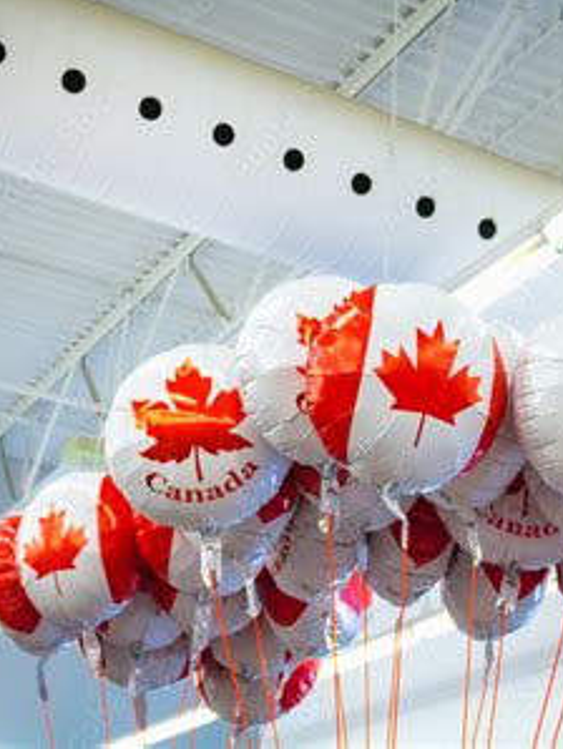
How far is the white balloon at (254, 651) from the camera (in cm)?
492.6
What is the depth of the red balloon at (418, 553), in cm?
453.9
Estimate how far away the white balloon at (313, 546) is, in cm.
445.7
